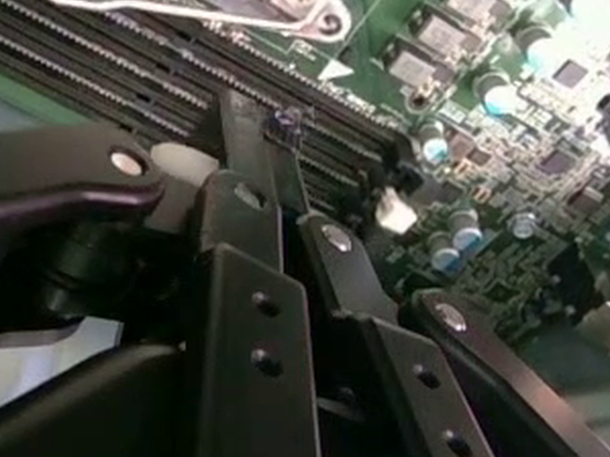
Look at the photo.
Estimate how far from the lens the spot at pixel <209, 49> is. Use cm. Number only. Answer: 19.5
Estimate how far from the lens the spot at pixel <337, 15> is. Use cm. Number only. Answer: 19.5
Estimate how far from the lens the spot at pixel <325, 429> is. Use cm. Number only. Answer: 9.1
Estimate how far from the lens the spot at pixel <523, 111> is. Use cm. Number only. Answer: 21.7
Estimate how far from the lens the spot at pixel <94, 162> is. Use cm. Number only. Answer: 10.3
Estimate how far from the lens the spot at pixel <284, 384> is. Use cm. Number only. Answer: 8.2
